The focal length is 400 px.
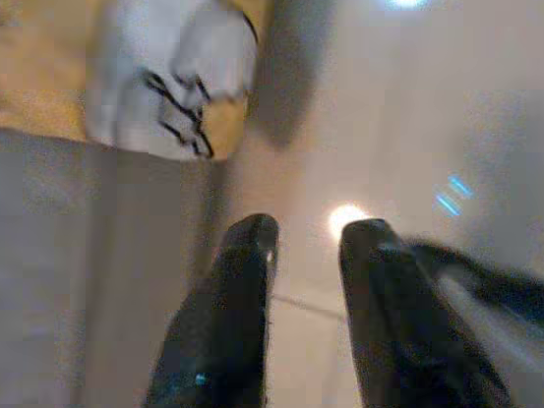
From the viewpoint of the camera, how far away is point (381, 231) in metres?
0.088

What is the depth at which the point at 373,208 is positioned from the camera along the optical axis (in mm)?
613

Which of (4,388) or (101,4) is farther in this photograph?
(4,388)

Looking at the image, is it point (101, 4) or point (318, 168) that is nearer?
point (101, 4)

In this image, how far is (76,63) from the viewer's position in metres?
0.312

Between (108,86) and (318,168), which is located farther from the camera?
(318,168)

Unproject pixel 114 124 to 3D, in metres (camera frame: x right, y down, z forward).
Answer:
(-0.132, -0.067, 0.337)

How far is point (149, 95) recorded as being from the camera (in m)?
0.342

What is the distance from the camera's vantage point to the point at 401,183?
1.969 ft

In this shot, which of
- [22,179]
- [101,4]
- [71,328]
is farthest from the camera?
[71,328]

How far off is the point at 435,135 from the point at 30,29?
51.1cm

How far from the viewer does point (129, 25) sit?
0.318 metres

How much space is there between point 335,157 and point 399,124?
0.108 metres

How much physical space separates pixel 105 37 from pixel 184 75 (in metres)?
0.069

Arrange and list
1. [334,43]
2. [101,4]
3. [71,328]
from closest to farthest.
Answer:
[101,4] → [71,328] → [334,43]

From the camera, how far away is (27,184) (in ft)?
1.223

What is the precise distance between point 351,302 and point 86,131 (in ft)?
1.041

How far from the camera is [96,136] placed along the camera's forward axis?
34.1cm

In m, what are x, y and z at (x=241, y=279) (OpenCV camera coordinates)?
(-0.005, 0.013, 0.070)

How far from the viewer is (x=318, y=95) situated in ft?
2.086

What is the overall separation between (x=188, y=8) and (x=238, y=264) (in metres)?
0.327

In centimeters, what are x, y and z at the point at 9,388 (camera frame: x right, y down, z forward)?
(-26.3, 18.5, 40.4)

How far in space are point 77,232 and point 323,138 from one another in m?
0.380
